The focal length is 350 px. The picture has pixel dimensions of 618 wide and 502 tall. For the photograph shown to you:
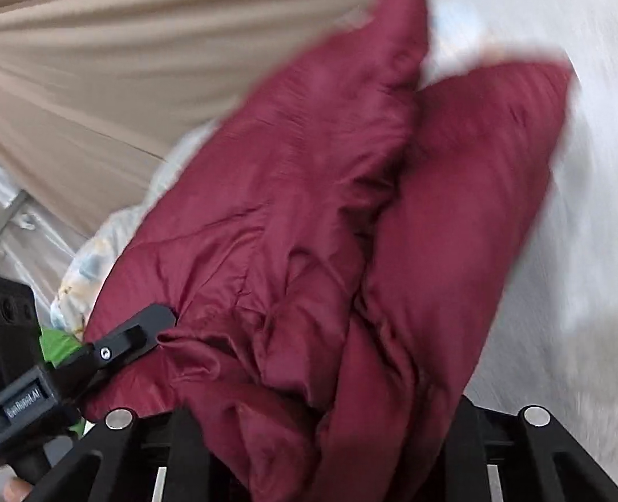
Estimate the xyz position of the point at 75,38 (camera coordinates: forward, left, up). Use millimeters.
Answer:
(456, 440, 384)

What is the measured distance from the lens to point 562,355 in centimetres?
12.2

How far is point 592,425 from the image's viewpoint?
9.5cm

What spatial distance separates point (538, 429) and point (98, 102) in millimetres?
816

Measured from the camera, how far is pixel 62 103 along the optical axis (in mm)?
592

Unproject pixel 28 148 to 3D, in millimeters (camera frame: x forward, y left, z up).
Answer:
(685, 751, 260)

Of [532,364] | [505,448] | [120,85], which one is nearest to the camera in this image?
[505,448]

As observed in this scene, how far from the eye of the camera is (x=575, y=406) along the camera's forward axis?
0.346 ft

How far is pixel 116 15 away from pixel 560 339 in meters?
0.687

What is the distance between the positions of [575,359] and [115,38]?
718 millimetres

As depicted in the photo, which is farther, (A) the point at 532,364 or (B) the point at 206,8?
(B) the point at 206,8

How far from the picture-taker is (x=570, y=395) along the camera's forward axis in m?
0.110

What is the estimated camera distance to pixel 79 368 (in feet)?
0.435

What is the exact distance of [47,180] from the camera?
0.790 metres

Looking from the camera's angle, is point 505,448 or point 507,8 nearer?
point 505,448

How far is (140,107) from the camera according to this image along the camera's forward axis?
62.6 centimetres

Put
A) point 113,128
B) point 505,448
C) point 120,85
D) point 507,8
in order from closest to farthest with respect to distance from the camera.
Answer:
point 505,448
point 507,8
point 120,85
point 113,128

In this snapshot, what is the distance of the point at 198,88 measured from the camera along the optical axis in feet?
1.940

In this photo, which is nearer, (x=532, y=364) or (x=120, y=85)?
(x=532, y=364)

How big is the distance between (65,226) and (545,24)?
113.2 cm

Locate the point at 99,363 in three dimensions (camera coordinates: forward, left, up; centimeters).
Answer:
(13.9, 9.9, -5.4)

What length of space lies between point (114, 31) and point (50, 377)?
593mm

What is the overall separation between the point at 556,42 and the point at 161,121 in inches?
27.82
